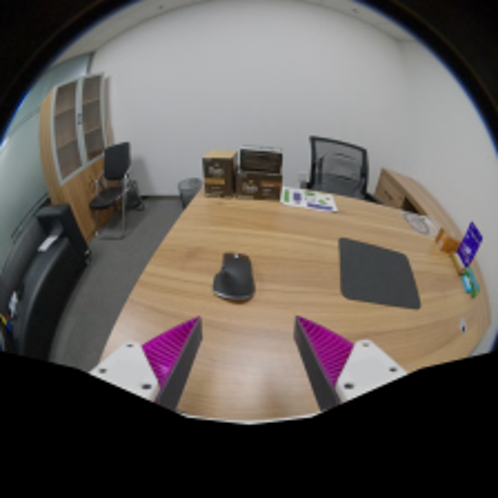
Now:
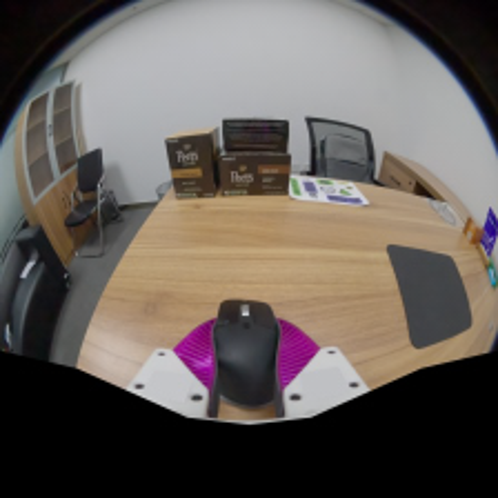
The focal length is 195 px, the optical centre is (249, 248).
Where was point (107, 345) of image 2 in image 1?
[161, 273]
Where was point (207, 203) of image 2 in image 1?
[227, 202]
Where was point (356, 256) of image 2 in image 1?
[313, 241]
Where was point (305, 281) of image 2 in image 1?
[277, 248]
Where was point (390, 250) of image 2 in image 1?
[341, 241]
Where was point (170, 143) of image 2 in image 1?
[205, 161]
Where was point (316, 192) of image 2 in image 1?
[300, 200]
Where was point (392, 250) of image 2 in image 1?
[343, 241]
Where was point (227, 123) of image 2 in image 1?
[243, 151]
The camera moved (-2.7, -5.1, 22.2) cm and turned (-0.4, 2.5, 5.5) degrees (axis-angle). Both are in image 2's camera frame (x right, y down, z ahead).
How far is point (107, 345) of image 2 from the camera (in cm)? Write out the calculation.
Match in image 1: (161, 273)
Lens distortion: too large to triangulate
Estimated depth ≈ 17.1 cm
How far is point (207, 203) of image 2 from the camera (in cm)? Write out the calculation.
Match in image 1: (227, 202)
Lens distortion: small
With the camera's turn undone = (227, 202) rotated by (0.4, -2.5, -5.5) degrees = (214, 203)
Shift in x = 214 - 207 = 7 px, too small to triangulate
Estimated depth ≈ 39.7 cm
